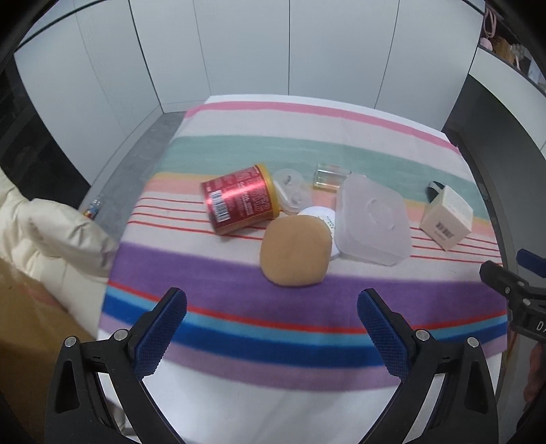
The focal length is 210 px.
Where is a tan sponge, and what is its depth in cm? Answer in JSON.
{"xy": [295, 255], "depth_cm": 17.6}
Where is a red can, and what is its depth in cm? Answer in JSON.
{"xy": [240, 199], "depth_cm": 17.9}
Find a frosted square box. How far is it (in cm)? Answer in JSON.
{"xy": [374, 218], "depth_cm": 18.5}
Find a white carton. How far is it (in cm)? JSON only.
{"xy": [447, 218], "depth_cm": 17.3}
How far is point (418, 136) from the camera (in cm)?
29.7
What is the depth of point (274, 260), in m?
0.181
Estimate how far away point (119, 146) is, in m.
0.944
